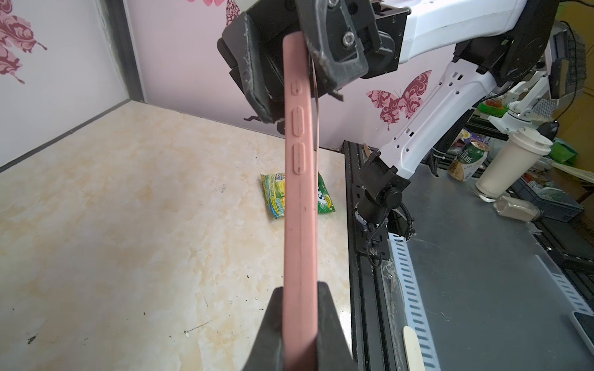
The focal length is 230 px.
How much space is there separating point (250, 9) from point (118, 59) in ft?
2.655

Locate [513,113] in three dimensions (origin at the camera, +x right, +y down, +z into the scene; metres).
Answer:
(1.021, -0.320, 1.062)

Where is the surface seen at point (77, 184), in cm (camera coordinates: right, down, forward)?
(-44.0, -0.2, 45.6)

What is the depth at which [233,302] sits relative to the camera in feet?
1.182

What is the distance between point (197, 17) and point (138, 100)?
13.89 inches

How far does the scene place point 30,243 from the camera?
0.366m

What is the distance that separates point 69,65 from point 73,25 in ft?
0.306

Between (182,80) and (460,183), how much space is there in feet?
3.069

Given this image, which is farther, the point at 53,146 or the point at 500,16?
the point at 53,146

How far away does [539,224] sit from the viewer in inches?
25.36

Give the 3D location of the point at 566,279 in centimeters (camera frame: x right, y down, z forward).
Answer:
(59.4, 19.2, 52.0)

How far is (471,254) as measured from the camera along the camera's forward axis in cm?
51.9

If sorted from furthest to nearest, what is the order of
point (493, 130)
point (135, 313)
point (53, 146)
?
point (493, 130)
point (53, 146)
point (135, 313)

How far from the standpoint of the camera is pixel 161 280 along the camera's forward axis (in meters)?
0.364

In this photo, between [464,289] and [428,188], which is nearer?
[464,289]

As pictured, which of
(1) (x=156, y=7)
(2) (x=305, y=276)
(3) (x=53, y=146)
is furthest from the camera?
(1) (x=156, y=7)

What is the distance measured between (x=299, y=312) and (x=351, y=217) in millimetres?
481

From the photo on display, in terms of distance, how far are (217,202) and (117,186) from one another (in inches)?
7.98

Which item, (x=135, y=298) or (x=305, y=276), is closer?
(x=305, y=276)

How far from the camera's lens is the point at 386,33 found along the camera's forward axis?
0.218 metres

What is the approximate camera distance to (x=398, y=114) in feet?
2.292

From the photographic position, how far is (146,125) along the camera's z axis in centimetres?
63.3

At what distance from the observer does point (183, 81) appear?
72.4 cm
